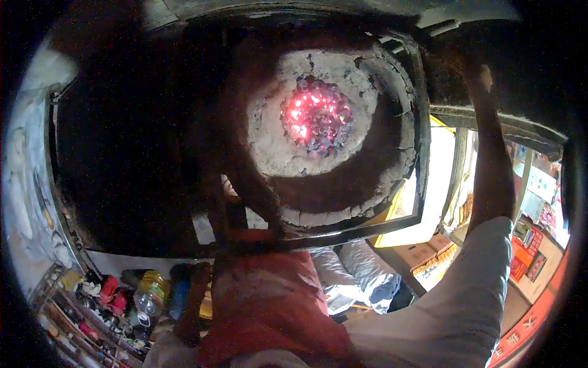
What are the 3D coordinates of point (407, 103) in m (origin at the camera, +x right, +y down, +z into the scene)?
(0.341, -0.239, 0.424)

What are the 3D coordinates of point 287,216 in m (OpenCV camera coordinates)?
(-0.004, 0.073, 0.466)

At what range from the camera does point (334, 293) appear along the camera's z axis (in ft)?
3.149

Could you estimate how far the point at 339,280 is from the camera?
3.422 ft

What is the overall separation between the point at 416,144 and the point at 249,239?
615mm

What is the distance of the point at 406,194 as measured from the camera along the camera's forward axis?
37.41 inches

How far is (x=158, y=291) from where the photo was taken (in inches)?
43.45

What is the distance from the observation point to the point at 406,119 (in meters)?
0.455

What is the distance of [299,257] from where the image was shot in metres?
0.625

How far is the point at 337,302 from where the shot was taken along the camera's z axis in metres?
1.051

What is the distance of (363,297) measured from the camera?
39.22 inches

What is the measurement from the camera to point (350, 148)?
58.4 centimetres

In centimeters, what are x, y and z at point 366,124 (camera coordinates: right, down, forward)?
(25.7, -20.7, 56.6)
